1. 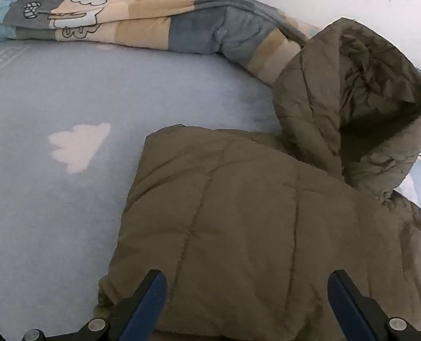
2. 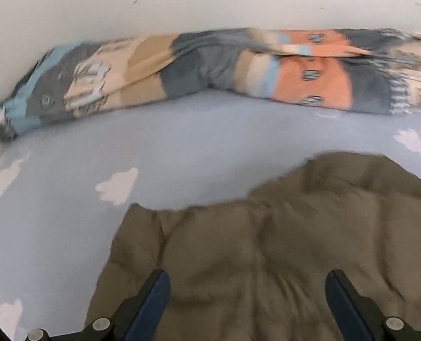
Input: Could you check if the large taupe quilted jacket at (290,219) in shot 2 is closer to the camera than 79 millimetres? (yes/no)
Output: No.
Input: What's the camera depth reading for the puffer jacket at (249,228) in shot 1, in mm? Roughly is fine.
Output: 164
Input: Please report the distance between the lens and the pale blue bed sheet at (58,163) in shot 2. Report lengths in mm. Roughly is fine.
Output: 475
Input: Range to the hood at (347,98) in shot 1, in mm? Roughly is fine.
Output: 366
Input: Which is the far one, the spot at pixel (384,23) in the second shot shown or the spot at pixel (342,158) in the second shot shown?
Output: spot at pixel (384,23) in the second shot shown
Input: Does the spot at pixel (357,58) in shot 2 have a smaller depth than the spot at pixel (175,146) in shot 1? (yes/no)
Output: No.
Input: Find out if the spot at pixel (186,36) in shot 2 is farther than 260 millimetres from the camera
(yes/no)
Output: Yes.
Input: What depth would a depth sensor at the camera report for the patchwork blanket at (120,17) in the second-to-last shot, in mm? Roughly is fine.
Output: 400
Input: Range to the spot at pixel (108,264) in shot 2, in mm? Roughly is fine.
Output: 185
